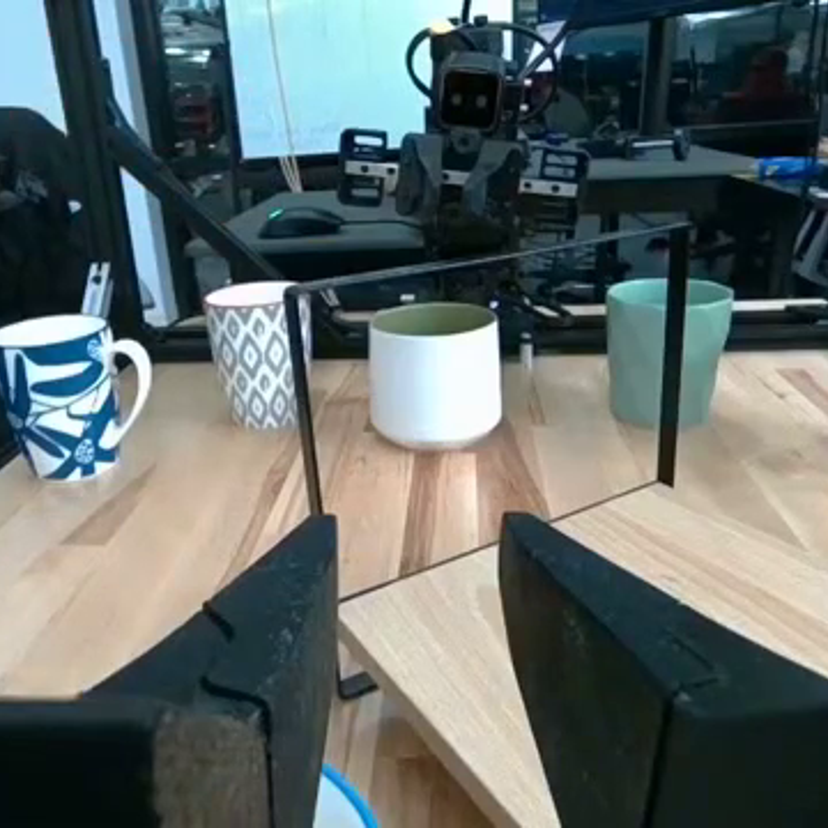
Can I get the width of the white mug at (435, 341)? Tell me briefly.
The white mug at (435, 341) is roughly 95 mm across.
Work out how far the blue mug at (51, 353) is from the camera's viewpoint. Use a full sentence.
From the lens, the blue mug at (51, 353) is about 489 mm away.
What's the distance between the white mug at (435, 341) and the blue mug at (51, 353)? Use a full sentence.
The straight-line distance between the white mug at (435, 341) and the blue mug at (51, 353) is 257 mm.
